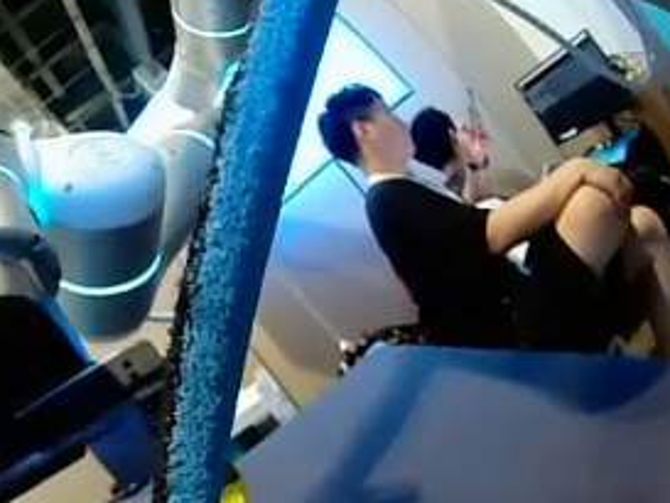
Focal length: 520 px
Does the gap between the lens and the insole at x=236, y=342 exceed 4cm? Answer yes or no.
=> yes
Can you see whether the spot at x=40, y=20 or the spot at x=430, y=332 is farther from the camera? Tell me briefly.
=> Farther: the spot at x=40, y=20
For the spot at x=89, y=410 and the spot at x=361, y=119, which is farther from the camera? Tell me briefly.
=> The spot at x=361, y=119 is further.
